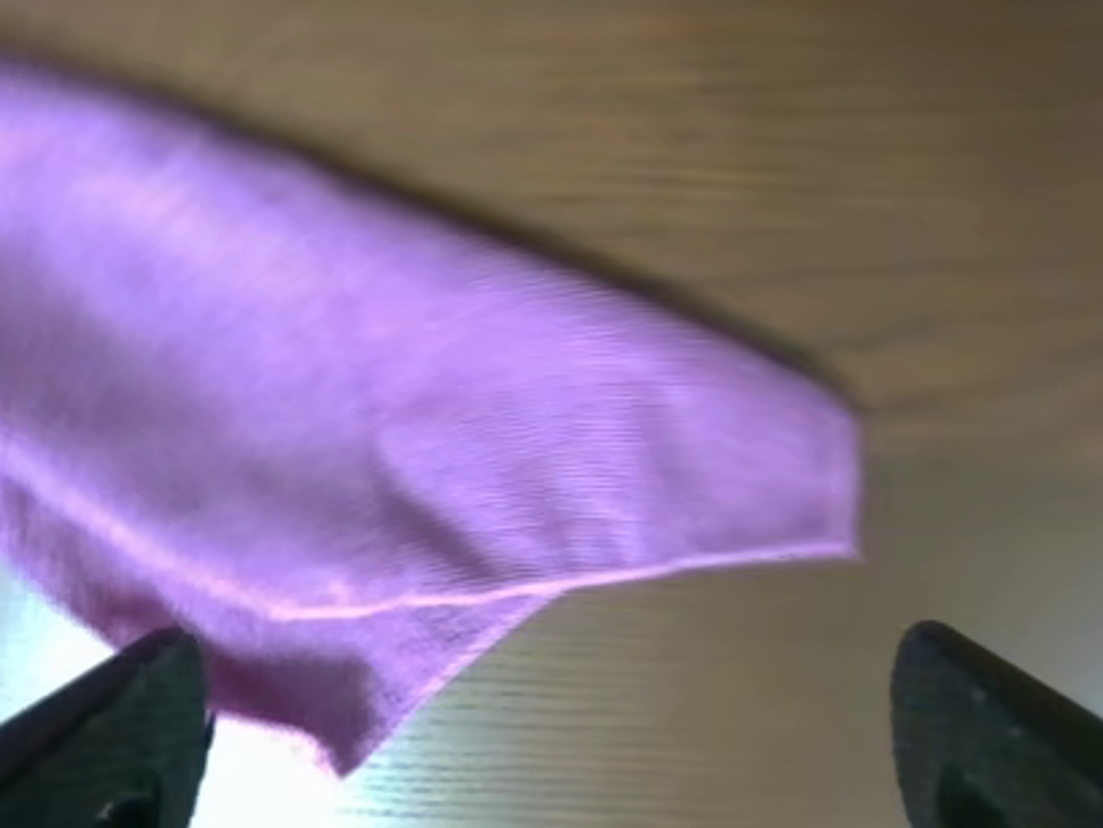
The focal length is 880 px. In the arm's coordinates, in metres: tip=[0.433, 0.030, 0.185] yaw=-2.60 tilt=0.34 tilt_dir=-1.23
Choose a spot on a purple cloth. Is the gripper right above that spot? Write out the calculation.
Purple cloth: pixel (303, 424)
Where the gripper would land: (497, 425)
Offset right in the image ~ -0.062 m
Offset up in the image ~ 0.000 m
Image right, in the arm's axes = (cos(yaw), sin(yaw)) = (cos(-2.60), sin(-2.60)) = (-0.857, -0.516)
Image up, in the arm's axes = (-sin(yaw), cos(yaw)) = (0.516, -0.857)
Move = offset right * image right + offset up * image up = -0.062 * (-0.857, -0.516) + 0.000 * (0.516, -0.857) = (0.053, 0.032) m
New position = tip + move = (0.433, 0.030) + (0.053, 0.032) = (0.486, 0.062) m
Length of the move = sqrt(0.053**2 + 0.032**2) = 0.062 m
Lined up (within 0.02 m)? 0.062 >= 0.02, so no
